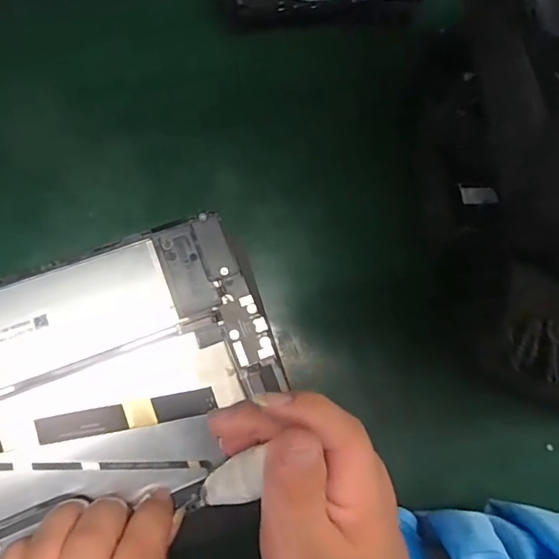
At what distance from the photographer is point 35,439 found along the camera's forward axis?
23.8 cm

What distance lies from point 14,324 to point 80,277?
4.3 cm

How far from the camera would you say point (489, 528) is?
0.817 ft

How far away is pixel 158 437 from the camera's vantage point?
0.255 metres

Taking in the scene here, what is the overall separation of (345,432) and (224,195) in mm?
177

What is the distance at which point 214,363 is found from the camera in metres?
0.269

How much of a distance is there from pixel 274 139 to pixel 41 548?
26.8cm

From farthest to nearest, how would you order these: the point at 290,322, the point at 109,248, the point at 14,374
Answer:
the point at 290,322 > the point at 109,248 > the point at 14,374

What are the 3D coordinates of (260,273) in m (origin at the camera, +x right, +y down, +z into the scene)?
(-0.014, -0.005, 0.309)

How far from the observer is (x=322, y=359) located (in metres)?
0.309

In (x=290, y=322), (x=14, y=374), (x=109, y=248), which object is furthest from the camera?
(x=290, y=322)

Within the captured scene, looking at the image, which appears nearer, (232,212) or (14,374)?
(14,374)

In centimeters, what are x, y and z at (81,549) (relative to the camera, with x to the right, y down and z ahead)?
(-8.5, 11.4, 20.1)

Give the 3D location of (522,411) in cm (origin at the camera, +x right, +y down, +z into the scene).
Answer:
(14.3, 7.8, 32.7)

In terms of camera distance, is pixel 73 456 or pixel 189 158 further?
pixel 189 158

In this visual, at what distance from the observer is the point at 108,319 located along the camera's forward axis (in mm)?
261

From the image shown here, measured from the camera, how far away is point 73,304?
25.8 cm

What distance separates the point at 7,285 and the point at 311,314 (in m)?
0.185

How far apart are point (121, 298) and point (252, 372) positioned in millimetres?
86

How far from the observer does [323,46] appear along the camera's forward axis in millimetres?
336

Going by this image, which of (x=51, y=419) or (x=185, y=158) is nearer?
(x=51, y=419)

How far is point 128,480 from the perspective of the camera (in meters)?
0.248

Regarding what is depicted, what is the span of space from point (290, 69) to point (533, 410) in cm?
26.7
